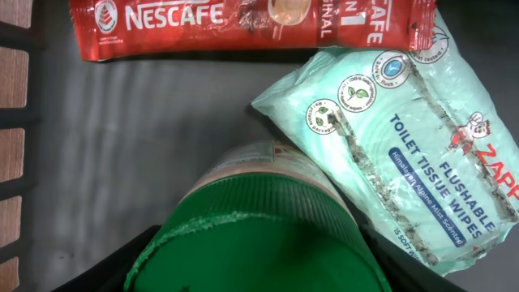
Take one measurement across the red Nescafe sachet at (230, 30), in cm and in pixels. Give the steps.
Physical size ~ 15.3 cm
Edges: (75, 30), (431, 30)
Size in the image = 431 - 75 = 356 px
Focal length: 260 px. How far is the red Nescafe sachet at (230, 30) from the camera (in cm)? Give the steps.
Distance from the camera = focal length * physical size / size in the image = 260 * 15.3 / 356 = 11.2 cm
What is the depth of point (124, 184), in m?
0.146
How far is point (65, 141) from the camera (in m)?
0.140
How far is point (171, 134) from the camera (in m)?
0.139
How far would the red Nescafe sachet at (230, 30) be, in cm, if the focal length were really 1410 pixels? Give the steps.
Distance from the camera = focal length * physical size / size in the image = 1410 * 15.3 / 356 = 60.6 cm
